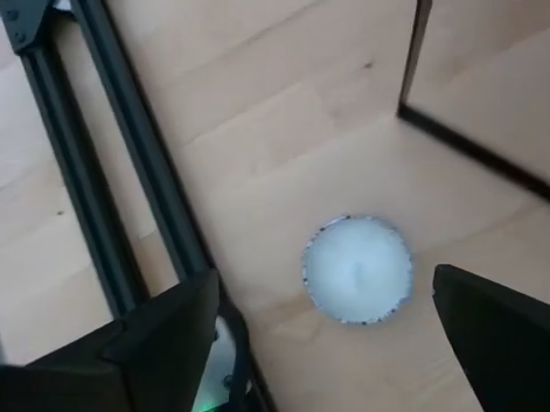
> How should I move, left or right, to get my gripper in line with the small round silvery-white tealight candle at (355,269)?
right
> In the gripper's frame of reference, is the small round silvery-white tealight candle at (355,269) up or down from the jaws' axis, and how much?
Down: 0.041 meters.
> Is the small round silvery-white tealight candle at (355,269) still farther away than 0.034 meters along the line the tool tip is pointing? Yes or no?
Yes.
